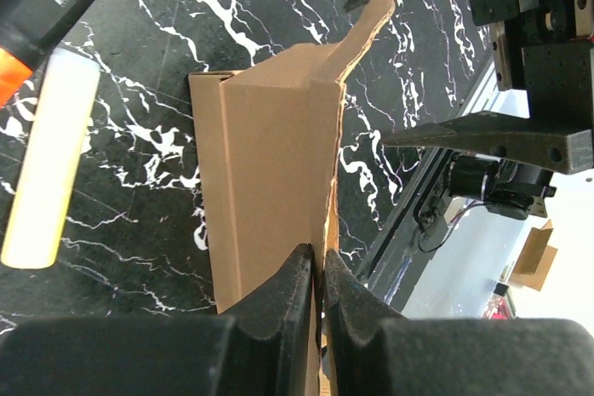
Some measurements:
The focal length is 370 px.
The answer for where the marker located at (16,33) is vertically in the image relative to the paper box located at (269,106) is up.
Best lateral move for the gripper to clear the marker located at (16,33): right.
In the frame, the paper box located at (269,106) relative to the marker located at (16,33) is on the right.
